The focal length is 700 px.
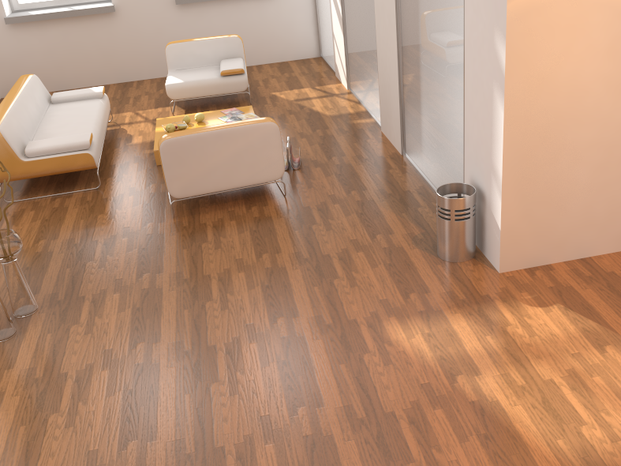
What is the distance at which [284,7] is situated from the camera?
9393 mm

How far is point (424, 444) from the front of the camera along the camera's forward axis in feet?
10.1

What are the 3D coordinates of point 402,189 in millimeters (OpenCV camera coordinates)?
(734, -348, 5531)

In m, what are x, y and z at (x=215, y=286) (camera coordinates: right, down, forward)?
(-0.60, 0.34, 4.48)

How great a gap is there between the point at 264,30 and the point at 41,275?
18.6 feet

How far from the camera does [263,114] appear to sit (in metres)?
7.64

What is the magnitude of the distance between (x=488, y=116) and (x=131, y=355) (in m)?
2.44

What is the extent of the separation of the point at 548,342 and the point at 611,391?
448mm

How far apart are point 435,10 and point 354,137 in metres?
2.11

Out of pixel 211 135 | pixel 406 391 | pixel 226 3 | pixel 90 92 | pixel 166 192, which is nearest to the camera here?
pixel 406 391

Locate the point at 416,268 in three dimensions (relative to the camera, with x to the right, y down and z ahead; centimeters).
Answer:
(67, 23, 442)

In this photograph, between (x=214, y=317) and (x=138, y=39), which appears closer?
(x=214, y=317)

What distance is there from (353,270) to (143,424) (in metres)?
1.68

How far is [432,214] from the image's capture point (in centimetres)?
509

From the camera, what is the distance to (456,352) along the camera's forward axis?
11.9 feet

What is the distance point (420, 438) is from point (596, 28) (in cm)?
234

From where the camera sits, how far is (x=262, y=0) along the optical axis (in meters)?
9.31

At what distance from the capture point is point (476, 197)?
4454 mm

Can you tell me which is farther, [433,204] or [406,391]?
[433,204]

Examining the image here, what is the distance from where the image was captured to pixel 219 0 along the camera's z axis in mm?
9215

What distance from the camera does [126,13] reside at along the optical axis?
9105 mm

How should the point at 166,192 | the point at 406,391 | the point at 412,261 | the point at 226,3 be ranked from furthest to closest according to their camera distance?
the point at 226,3, the point at 166,192, the point at 412,261, the point at 406,391

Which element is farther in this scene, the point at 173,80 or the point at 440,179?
the point at 173,80
